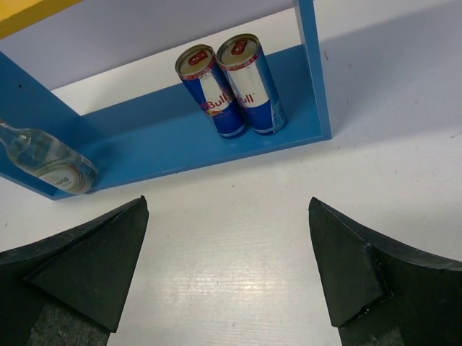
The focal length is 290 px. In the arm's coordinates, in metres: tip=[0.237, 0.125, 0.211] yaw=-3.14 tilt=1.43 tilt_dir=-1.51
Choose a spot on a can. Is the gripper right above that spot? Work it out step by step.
Can: at (241, 59)
Spot straight below the gripper: (303, 277)
Offset right in the picture ≈ -0.015 m
Offset up in the picture ≈ 0.197 m
Picture right, in the arm's axes = (cos(yaw), sin(yaw)) = (cos(-3.14), sin(-3.14)) = (-1.000, -0.002)
Picture up, in the arm's axes = (-sin(yaw), cos(yaw)) = (0.002, -1.000)
Move = offset right × picture right + offset up × picture up = -0.015 × (-1.000, -0.002) + 0.197 × (0.002, -1.000) = (0.015, -0.197) m
Target = tip + move = (0.237, 0.125) + (0.015, -0.197) = (0.252, -0.072) m
Distance to move = √(0.015² + (-0.197)²) = 0.198 m
Lined up (within 0.02 m)? 0.198 ≥ 0.02, so no
